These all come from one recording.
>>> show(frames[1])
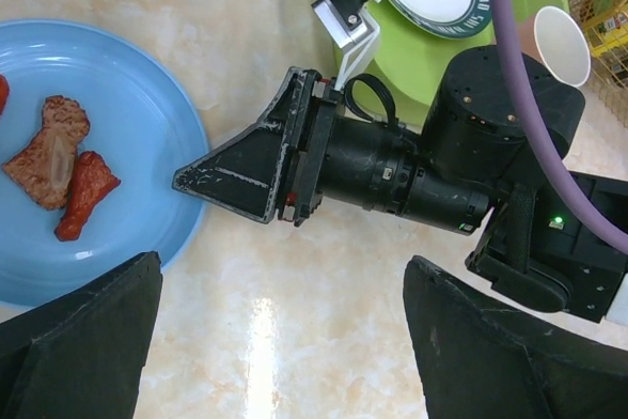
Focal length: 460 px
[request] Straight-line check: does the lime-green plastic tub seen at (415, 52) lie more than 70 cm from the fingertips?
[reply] no
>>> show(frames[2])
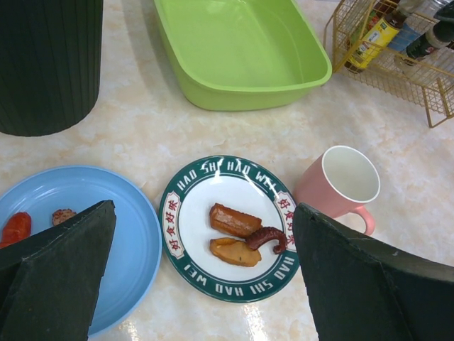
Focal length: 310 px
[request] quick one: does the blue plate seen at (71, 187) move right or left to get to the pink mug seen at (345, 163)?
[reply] right
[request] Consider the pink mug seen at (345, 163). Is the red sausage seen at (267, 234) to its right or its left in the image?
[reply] left
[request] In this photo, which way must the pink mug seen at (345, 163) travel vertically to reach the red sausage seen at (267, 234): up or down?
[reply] down
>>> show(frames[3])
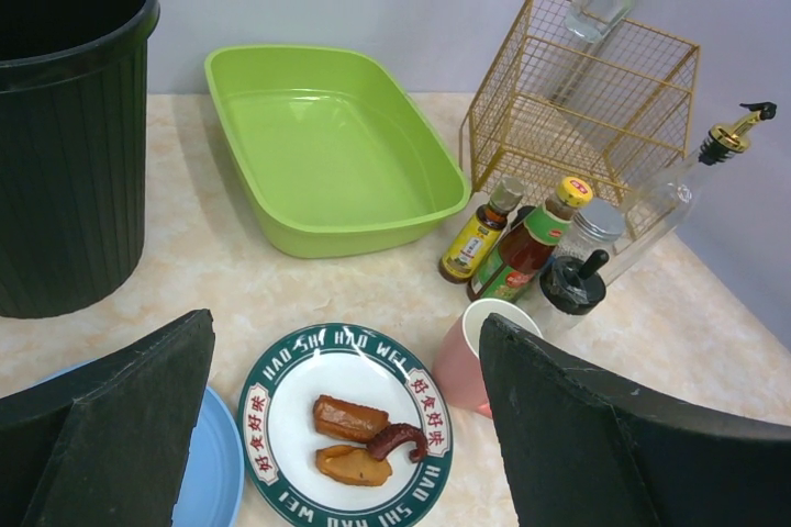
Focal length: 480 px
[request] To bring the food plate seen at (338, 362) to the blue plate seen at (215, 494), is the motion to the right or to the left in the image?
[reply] left
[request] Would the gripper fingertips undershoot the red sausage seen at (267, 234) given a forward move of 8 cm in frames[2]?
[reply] yes
